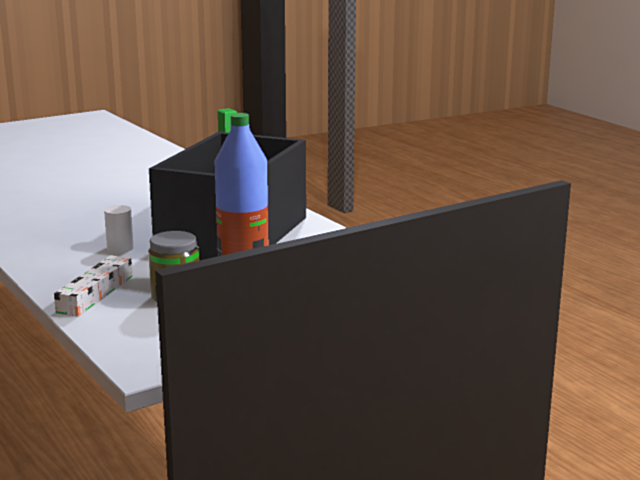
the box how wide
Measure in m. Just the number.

0.05

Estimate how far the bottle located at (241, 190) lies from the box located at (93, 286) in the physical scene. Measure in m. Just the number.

0.30

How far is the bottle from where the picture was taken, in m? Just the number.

1.68

